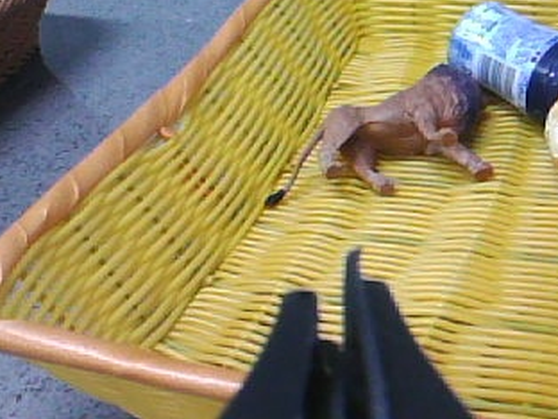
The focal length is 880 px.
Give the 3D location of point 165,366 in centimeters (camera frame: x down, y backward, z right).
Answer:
(4.2, -25.0, -3.1)

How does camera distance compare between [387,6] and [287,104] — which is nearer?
[287,104]

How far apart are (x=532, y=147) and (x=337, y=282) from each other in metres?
0.141

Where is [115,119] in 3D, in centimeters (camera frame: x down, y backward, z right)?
(-5.3, -52.1, -9.6)

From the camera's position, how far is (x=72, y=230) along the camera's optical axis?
33.1 cm

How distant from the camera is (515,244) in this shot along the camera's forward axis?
385mm

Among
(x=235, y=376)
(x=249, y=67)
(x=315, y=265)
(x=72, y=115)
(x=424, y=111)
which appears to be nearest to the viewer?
(x=235, y=376)

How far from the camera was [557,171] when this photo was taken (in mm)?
429

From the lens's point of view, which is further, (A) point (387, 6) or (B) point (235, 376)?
(A) point (387, 6)

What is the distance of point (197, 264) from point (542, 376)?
5.75 inches

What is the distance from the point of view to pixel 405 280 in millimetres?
370

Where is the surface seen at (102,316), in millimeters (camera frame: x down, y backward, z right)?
(38, -333, -64)

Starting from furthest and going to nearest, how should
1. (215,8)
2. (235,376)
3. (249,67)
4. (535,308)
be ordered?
1. (215,8)
2. (249,67)
3. (535,308)
4. (235,376)

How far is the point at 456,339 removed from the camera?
34.0cm

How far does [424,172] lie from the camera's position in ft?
1.440

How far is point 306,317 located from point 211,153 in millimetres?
315

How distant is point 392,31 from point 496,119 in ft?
0.379

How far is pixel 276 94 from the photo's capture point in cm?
46.4

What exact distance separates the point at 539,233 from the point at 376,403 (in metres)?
0.323

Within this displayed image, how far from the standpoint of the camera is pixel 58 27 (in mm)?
636

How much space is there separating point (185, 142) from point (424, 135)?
11.4 centimetres

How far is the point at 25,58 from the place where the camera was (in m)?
0.580

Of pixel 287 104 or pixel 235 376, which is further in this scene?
pixel 287 104
